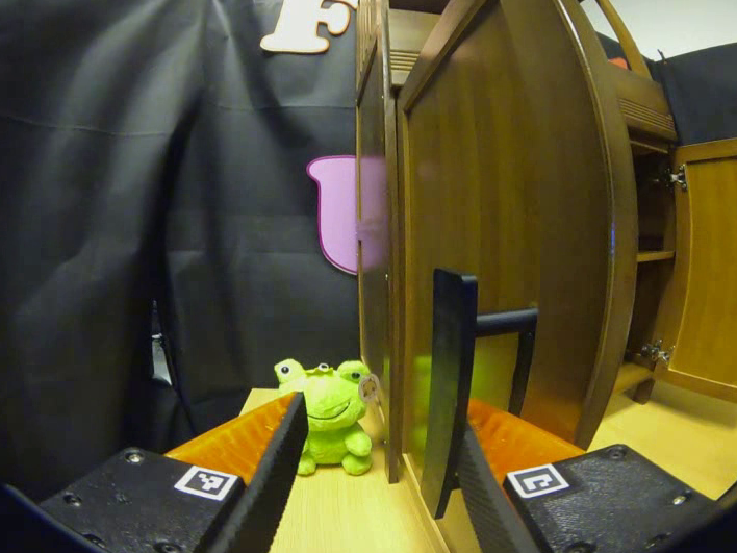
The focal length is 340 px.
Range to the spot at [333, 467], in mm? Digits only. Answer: 467
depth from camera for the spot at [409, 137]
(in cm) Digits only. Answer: 31
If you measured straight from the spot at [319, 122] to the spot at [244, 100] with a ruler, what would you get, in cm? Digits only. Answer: 19
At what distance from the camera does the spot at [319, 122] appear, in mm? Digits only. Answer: 634
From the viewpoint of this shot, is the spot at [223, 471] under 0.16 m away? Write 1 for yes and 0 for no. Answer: 1
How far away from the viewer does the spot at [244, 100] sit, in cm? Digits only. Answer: 61
